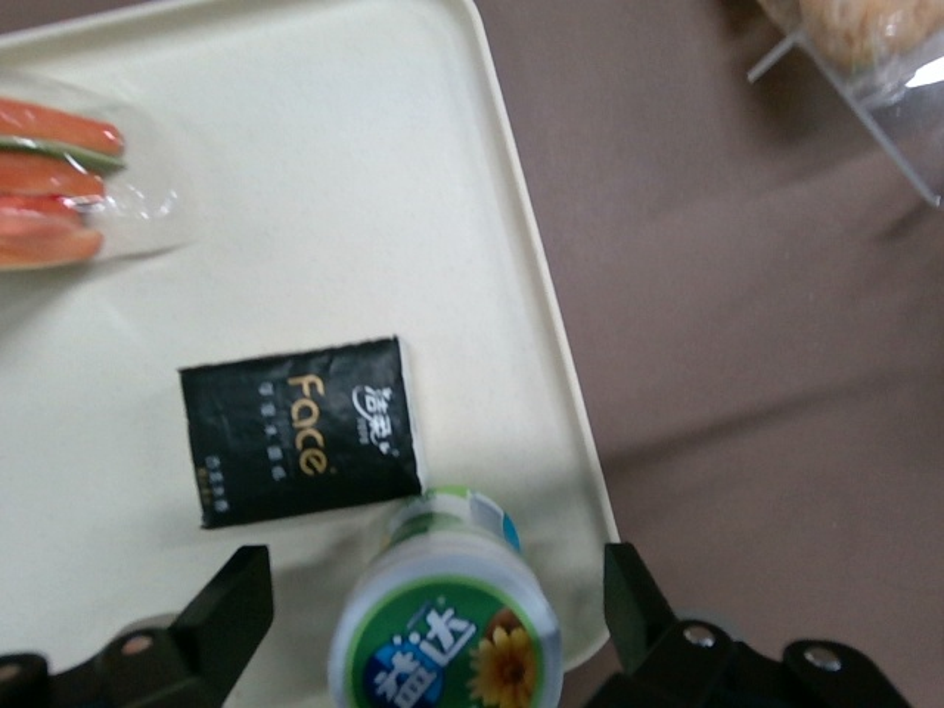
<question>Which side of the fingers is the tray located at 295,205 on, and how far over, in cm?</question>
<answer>5.9 cm to the left.</answer>
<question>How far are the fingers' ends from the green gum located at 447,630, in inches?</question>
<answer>It measures 1.0 in.</answer>
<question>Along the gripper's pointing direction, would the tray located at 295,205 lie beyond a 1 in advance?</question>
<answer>yes</answer>
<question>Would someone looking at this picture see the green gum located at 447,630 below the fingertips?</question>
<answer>Yes.</answer>
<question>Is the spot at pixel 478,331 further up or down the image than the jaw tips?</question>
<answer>The spot at pixel 478,331 is further up in the image.</answer>
